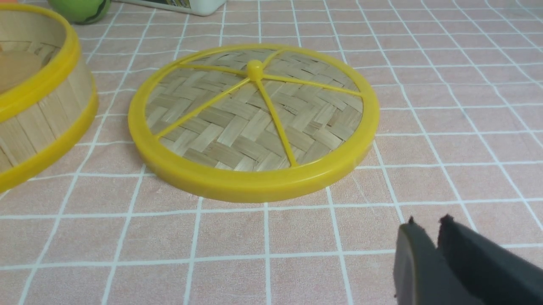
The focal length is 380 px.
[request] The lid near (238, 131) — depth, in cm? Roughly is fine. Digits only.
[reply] 32
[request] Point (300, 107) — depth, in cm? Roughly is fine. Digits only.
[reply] 34
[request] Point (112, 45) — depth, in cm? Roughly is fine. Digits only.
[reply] 48
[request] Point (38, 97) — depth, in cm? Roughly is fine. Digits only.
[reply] 29
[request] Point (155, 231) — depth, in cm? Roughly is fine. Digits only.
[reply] 27
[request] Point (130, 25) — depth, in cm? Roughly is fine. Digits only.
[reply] 53
